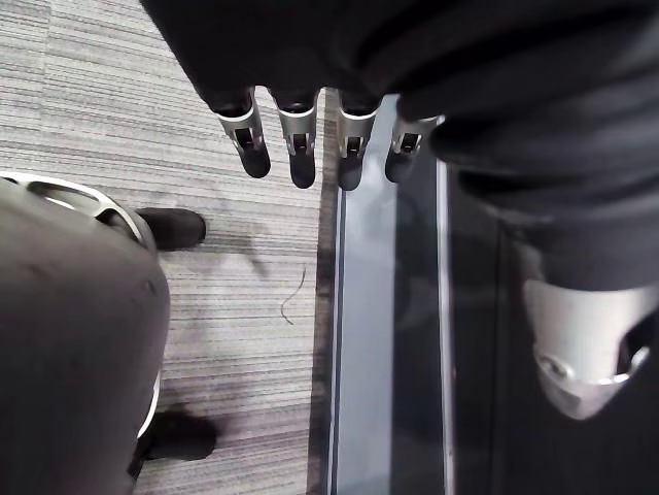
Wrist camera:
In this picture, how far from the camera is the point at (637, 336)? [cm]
About 8.5 centimeters.
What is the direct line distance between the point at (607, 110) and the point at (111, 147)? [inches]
About 25.1 inches.
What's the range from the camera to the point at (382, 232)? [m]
About 0.529 meters.
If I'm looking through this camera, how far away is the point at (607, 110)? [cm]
About 5.2 centimeters.
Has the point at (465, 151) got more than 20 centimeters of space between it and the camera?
No.
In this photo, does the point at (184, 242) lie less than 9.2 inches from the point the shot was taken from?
No.
